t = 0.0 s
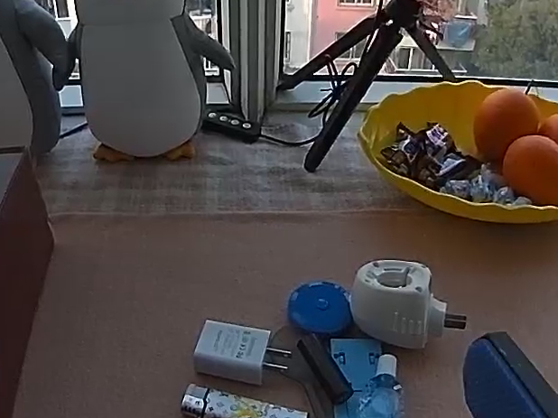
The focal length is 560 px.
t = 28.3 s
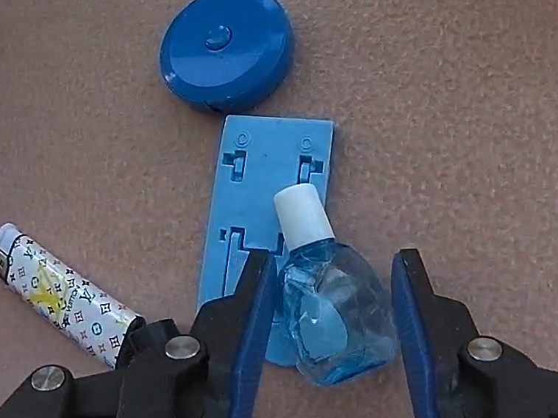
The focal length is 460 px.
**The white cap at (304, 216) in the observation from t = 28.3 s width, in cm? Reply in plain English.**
1.3 centimetres

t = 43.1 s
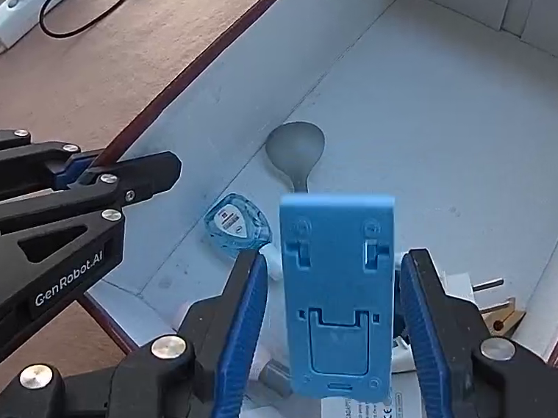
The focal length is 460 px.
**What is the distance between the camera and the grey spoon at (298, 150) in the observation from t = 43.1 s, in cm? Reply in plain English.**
About 27.6 centimetres.

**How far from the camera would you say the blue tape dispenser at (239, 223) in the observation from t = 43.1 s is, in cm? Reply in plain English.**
Close to 24.0 centimetres.

